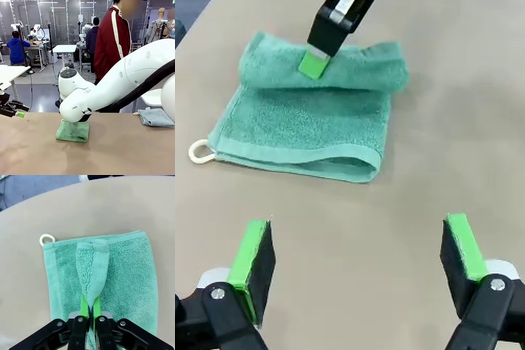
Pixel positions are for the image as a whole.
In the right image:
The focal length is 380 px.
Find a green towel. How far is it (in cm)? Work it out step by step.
Location: (311, 101)
Edges: (236, 92), (388, 115)
Size in pixels = √((388 - 236)² + (115 - 92)²) = 154 px
Physical size ≈ 17.7 cm
Depth = focal length · physical size / size in pixels = 380 · 17.7 / 154 = 43.7 cm
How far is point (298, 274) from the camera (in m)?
0.293
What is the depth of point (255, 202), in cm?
33.4
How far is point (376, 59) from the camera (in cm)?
39.4
